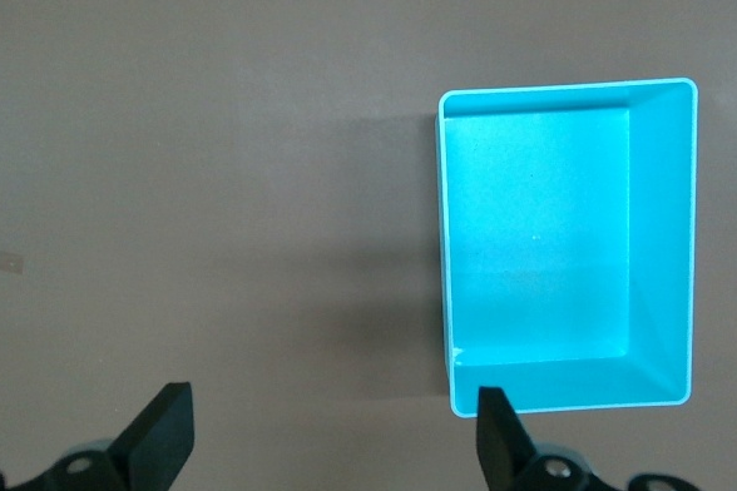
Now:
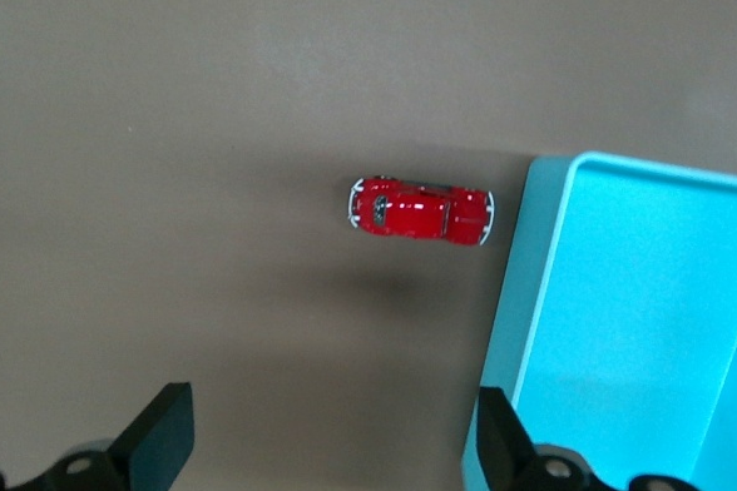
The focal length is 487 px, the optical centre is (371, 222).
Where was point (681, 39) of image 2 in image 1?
[530, 9]
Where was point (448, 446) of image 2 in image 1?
[432, 347]
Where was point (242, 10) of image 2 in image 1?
[223, 49]
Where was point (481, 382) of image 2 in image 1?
[445, 287]
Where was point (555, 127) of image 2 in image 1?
[456, 86]
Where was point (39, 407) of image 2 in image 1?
[118, 368]
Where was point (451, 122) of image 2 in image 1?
[381, 97]
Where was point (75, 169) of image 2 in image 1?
[124, 180]
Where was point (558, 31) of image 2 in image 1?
[442, 21]
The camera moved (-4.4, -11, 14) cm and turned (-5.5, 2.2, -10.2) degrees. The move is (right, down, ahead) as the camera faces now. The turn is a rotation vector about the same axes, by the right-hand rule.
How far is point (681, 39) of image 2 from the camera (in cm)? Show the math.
Same point in image 1: (530, 9)
Lens distortion: small
Corrected for the turn = (530, 9) rotated by (5.5, -2.2, 10.2) degrees = (557, -14)
Disparity in x = 557 - 681 = -124 px
Pixels from centre = 557 - 371 = 186 px
Depth = (focal length × move right - pixels from centre × move ahead) / disparity = (487 × (-4.4) - 186 × 14) / (-124) = (-2142.8 - 2604) / (-124) = -4746.8 / (-124) = 38.3 cm
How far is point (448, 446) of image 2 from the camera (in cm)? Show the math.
Same point in image 1: (432, 347)
Lens distortion: small
Corrected for the turn = (432, 347) rotated by (5.5, -2.2, 10.2) degrees = (394, 305)
Disparity in y = 305 - 446 = -141 px
Pixels from centre = 305 - 222 = 83 px
Depth = (focal length × move down - pixels from centre × move ahead) / disparity = (487 × (-11) - 83 × 14) / (-141) = (-5357 - 1162) / (-141) = -6519 / (-141) = 46.2 cm
